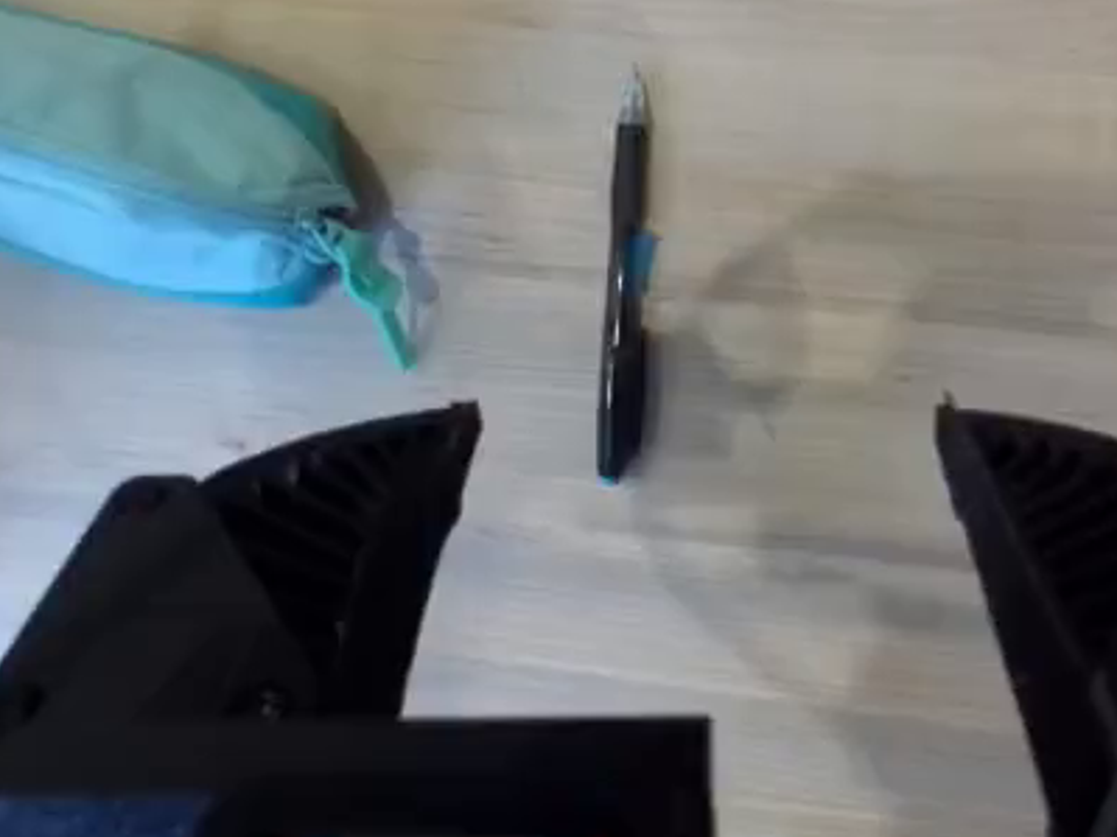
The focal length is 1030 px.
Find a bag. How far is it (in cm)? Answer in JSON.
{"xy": [85, 144], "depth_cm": 29.7}
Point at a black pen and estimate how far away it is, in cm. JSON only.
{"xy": [625, 340], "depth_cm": 37.0}
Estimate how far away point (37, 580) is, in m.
0.402
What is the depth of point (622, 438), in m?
0.369
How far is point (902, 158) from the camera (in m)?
0.363
